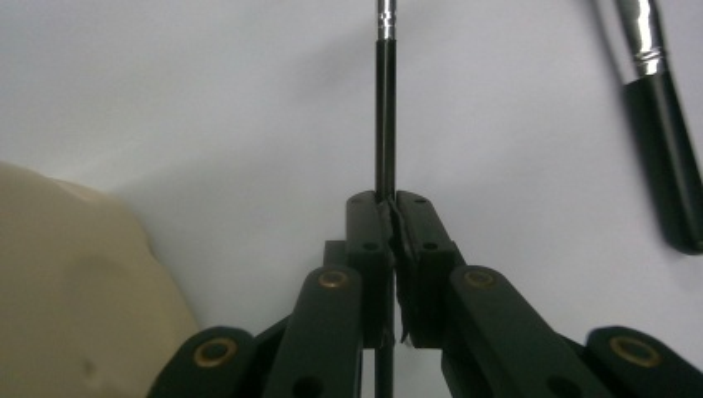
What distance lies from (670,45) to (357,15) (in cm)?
15.5

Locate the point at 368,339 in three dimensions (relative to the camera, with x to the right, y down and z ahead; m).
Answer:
(0.004, 0.031, 0.080)

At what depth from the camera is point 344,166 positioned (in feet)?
0.49

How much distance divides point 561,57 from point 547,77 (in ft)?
0.04

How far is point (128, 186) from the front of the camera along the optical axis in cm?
13.8

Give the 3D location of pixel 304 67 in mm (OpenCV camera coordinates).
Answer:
(-20, -56, 152)

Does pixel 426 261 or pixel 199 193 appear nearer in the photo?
pixel 426 261

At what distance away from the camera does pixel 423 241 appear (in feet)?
0.26

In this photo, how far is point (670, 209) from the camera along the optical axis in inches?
5.99

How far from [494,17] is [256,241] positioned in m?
0.15

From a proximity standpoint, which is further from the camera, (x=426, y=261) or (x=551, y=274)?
(x=551, y=274)

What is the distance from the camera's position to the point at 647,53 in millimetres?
153

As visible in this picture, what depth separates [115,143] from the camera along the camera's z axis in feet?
0.46

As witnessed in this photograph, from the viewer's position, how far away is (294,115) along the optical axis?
0.15 metres

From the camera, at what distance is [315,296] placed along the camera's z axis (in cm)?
6.7

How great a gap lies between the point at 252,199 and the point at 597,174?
0.500 feet

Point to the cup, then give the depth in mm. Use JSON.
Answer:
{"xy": [67, 291], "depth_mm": 72}

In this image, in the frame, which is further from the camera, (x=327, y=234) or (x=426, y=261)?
(x=327, y=234)
